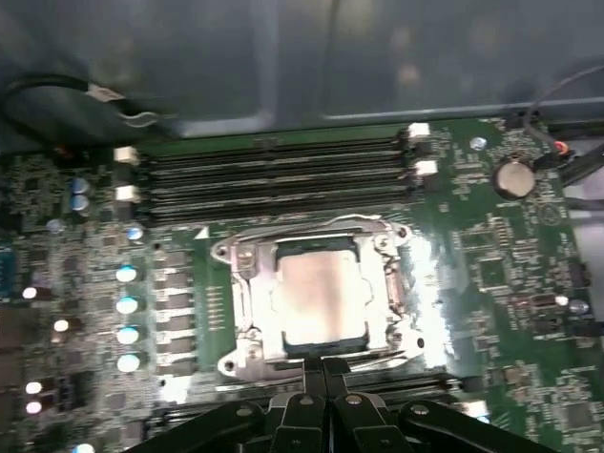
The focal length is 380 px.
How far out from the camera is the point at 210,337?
0.600 ft

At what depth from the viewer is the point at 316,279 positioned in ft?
0.604

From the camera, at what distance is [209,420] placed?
0.098m

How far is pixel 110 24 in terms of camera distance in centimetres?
12.9

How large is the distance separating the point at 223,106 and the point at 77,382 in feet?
0.490

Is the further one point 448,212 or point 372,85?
point 448,212

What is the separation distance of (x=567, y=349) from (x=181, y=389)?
0.194 metres

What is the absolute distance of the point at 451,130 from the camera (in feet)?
0.703

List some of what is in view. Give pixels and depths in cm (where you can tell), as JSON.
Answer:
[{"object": "coin battery", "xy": [513, 177], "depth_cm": 20.4}, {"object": "cpu cover", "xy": [251, 296], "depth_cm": 18.4}, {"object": "thin wire lever", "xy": [311, 225]}]

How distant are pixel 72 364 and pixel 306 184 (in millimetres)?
144

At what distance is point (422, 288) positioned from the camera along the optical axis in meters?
0.194

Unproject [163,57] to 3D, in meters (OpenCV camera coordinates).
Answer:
(-0.054, -0.066, 0.148)

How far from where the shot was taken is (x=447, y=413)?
0.337 feet

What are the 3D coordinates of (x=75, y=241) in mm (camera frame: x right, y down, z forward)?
(-114, 8, 189)

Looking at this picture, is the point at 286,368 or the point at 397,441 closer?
the point at 397,441

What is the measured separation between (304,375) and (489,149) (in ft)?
0.531

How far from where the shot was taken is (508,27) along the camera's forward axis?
14.8cm

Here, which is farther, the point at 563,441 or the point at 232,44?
the point at 563,441
